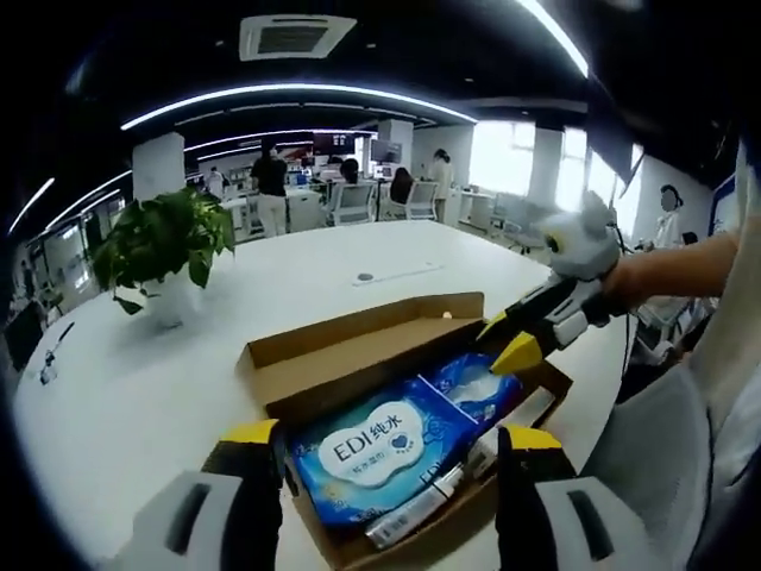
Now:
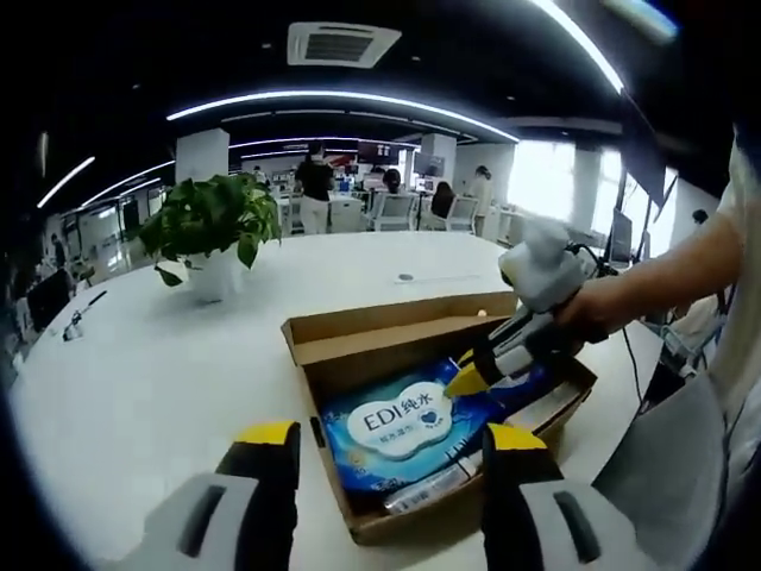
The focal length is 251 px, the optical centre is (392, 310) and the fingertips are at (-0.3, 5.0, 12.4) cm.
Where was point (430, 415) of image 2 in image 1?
[400, 439]
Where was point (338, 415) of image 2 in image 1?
[308, 447]
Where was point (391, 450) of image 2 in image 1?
[365, 479]
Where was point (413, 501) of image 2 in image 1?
[393, 527]
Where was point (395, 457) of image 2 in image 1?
[370, 486]
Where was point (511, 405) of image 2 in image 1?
[484, 419]
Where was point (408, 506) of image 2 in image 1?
[389, 533]
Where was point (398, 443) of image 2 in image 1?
[372, 471]
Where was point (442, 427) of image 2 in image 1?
[414, 451]
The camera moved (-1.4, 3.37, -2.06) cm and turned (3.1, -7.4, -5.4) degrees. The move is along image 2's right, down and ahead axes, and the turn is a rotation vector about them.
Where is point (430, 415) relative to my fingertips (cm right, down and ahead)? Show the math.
In image 1: (400, 439)
Lens distortion: too large to triangulate
Depth by eye ≈ 23.2 cm
Right of the camera ≈ 3.8 cm
Down from the camera ≈ 10.4 cm
From the fingertips = (right, down, depth) − fingertips = (3.8, 10.4, 23.2) − (-0.3, 5.0, 12.4) = (4.1, 5.4, 10.8) cm
Between the fingers? no
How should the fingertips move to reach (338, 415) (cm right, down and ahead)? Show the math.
In image 1: (308, 447)
Lens distortion: too large to triangulate
Depth by eye ≈ 23.4 cm
Right of the camera ≈ -5.5 cm
Down from the camera ≈ 10.7 cm
From the fingertips = (right, down, depth) − fingertips = (-5.5, 10.7, 23.4) − (-0.3, 5.0, 12.4) = (-5.2, 5.7, 11.0) cm
Between the fingers? no
